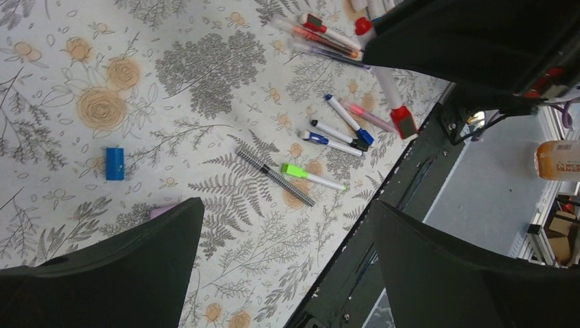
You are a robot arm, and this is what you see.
what depth is the spot at x=59, y=108 at
Report lengths in m. A rough figure will do.
=> 0.26 m
Camera distance of the spot at x=304, y=251, in m? A rough figure will do.
=> 0.40 m
How much greater is the camera distance to the spot at x=405, y=158 than to the spot at x=317, y=65, in m? A rough figure will do.
=> 0.10 m
